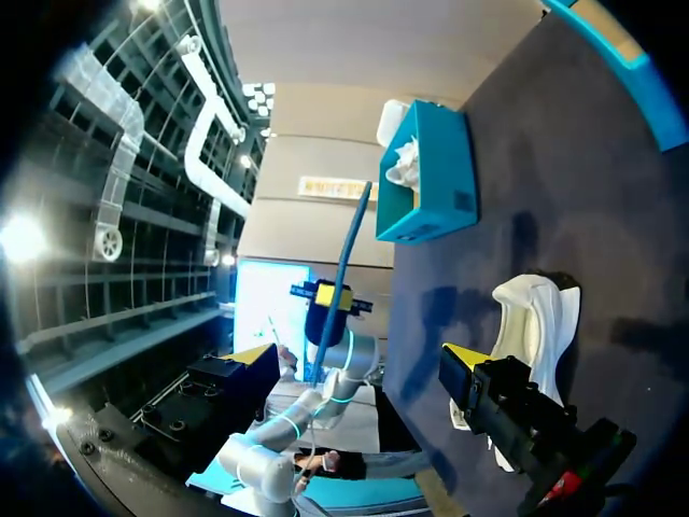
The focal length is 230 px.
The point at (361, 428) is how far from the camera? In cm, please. Somewhere near 86.1cm.
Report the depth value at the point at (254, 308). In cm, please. 176.9cm or so.
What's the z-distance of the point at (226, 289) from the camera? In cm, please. 577.3cm from the camera.
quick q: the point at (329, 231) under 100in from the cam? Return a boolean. True
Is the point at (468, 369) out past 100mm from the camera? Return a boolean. False
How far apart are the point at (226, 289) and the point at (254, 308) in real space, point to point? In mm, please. Close to 5005mm.
